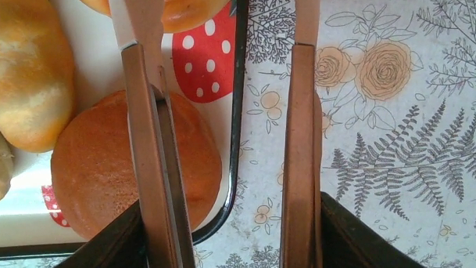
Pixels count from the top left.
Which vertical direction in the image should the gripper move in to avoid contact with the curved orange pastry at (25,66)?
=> down
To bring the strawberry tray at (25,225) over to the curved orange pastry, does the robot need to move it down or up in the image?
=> up
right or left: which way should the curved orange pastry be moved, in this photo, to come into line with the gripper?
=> right
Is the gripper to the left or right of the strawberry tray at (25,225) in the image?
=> right
